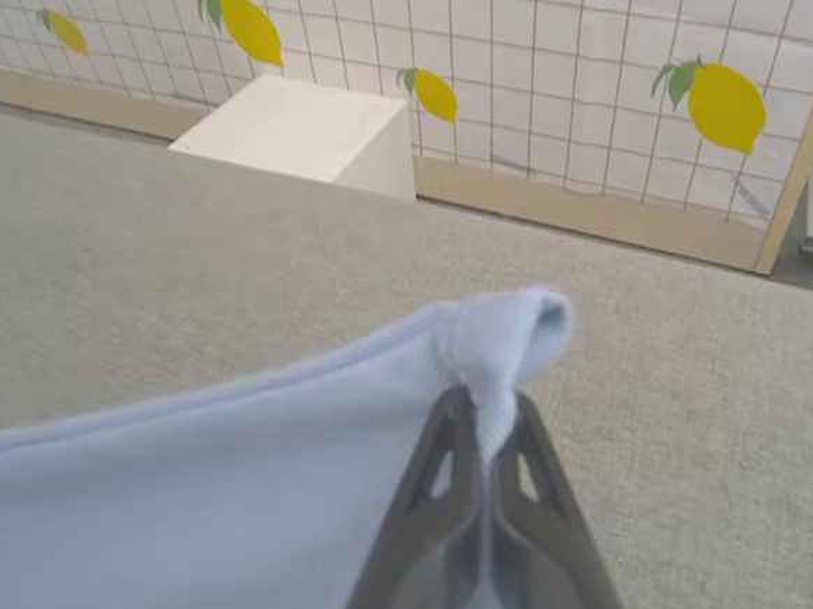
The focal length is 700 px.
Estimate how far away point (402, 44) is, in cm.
80.7
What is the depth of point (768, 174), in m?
0.742
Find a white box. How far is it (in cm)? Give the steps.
Pixel: (296, 129)
Edges: (216, 110), (411, 151)
Apparent span = √((411 − 216)² + (151 − 110)²) = 199 px
Real span ≈ 24.7 cm
Distance = focal length × real span ÷ apparent span = 700 × 24.7 ÷ 199 = 86.9 cm
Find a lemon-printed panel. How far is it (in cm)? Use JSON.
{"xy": [545, 13], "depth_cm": 71.8}
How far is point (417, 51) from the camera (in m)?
0.805
